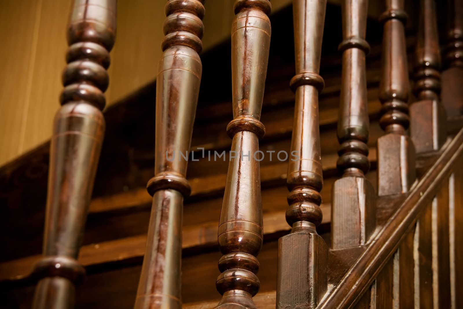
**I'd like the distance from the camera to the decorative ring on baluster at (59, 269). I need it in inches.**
Approximately 38.9 in.

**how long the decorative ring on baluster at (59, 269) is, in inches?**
Approximately 2.1 in.

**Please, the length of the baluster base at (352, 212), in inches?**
Maybe 4.0 in.

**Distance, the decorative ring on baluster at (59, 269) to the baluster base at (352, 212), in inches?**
Approximately 20.2 in.

